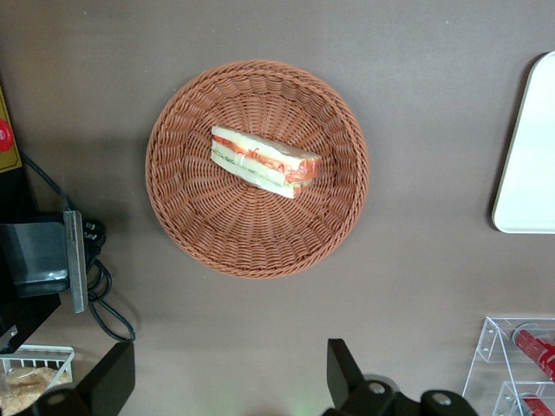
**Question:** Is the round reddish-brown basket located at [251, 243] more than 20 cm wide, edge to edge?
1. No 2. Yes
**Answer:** 2

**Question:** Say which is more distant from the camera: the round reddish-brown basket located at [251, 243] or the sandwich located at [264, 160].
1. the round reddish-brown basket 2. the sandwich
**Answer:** 1

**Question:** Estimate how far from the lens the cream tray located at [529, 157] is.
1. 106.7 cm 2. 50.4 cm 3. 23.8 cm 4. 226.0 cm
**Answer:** 2

